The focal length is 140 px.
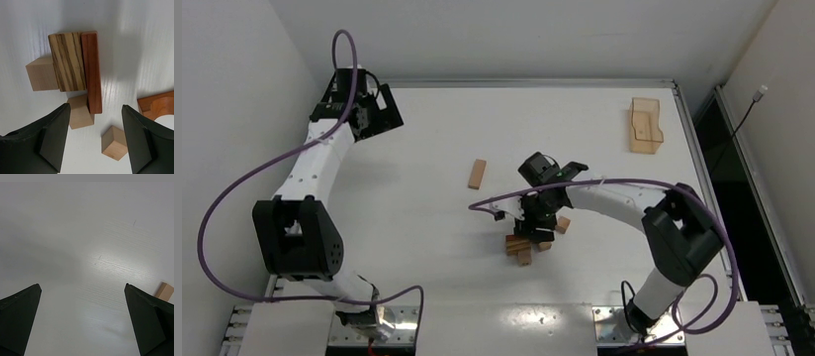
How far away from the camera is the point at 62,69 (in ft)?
0.476

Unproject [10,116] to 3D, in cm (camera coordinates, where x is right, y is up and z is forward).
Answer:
(-11.1, -4.2, 21.3)

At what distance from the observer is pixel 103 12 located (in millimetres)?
146

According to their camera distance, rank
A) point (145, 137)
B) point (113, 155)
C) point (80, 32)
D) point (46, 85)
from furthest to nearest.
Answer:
point (113, 155)
point (46, 85)
point (80, 32)
point (145, 137)

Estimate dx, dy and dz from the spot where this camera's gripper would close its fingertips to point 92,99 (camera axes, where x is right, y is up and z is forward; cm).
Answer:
(-0.1, 1.0, 1.0)

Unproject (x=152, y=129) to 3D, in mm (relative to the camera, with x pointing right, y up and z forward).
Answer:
(38, -25, 81)

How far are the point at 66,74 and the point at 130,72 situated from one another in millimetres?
77

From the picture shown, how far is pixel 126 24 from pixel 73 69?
7.4cm

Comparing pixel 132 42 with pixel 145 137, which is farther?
pixel 132 42

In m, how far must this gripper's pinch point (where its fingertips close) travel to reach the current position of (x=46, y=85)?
0.057

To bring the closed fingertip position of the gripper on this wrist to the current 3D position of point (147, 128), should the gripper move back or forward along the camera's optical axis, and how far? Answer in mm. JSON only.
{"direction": "back", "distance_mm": 66}

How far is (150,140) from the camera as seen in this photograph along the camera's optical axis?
73 mm

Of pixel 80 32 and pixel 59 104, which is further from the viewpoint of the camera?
pixel 59 104

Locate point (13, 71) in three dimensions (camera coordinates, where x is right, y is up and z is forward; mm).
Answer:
(-91, 20, 182)

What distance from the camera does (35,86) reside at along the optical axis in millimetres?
157

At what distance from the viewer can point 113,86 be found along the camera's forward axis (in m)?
0.180

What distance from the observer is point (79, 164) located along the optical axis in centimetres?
24.8

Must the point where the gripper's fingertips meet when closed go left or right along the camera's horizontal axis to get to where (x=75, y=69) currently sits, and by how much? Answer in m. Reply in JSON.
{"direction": "left", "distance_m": 0.019}

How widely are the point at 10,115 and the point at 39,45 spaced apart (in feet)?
0.376

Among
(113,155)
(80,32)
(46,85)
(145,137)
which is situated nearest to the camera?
(145,137)

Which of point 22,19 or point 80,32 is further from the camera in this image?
point 22,19

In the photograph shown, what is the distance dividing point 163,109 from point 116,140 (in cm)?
7.4

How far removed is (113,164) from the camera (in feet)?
0.793

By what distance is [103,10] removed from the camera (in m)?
0.145

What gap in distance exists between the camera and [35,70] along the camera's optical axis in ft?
0.489

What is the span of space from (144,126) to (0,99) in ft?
0.632

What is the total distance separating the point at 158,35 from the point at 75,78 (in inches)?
3.98
